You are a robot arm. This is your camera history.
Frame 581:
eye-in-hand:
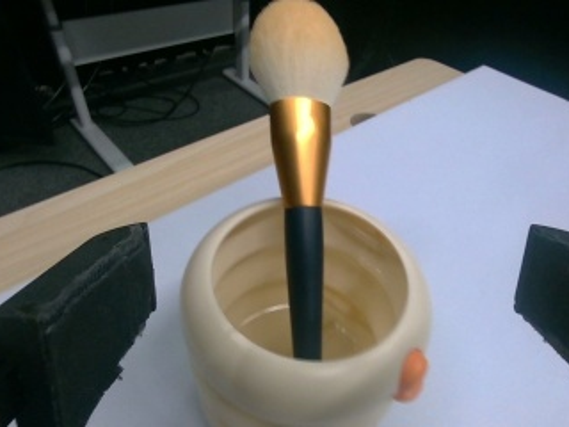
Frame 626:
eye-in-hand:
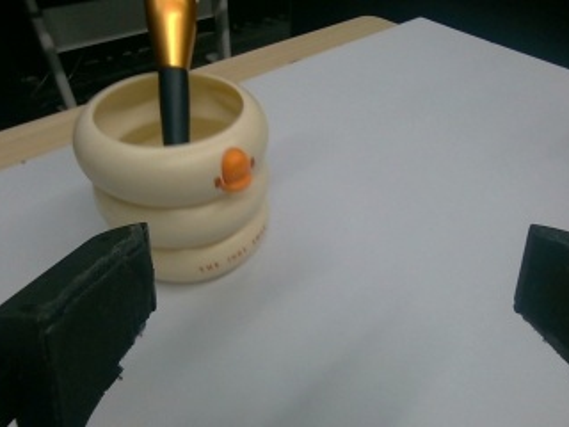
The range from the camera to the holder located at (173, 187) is 7.4 inches.
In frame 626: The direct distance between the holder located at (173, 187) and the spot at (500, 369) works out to 8.2 inches.
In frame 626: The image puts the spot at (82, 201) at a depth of 11.9 inches.
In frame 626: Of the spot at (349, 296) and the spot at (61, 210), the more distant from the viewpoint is the spot at (61, 210).
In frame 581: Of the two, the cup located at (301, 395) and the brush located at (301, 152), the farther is the brush.
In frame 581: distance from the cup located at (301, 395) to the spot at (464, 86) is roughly 20.6 inches
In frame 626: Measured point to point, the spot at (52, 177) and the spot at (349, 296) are 10.1 inches apart.
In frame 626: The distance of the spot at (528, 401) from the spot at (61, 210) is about 13.1 inches.
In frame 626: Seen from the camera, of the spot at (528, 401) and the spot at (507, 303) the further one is the spot at (507, 303).
